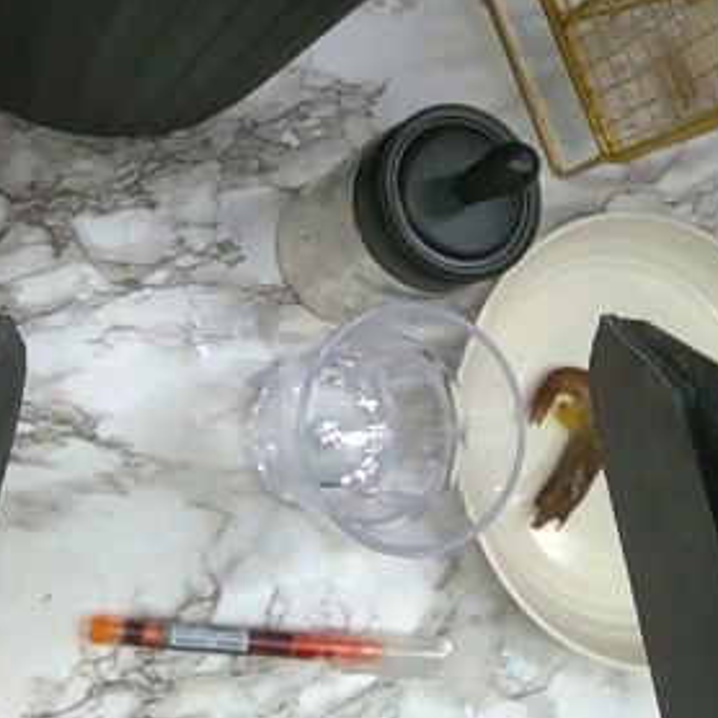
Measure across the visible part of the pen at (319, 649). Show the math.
Physical size ≈ 14.6 cm
Edge pixels: (88, 635), (446, 658)
Apparent size = √((446 − 88)² + (658 − 635)²) = 359 px
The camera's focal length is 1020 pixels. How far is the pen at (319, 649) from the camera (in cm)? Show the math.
Distance from the camera = focal length × physical size / apparent size = 1020 × 14.6 / 359 = 41.5 cm
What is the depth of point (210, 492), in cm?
39.7
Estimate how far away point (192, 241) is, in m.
0.416
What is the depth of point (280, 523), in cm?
40.4
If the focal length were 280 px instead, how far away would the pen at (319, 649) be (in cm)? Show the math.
Distance from the camera = focal length × physical size / apparent size = 280 × 14.6 / 359 = 11.4 cm
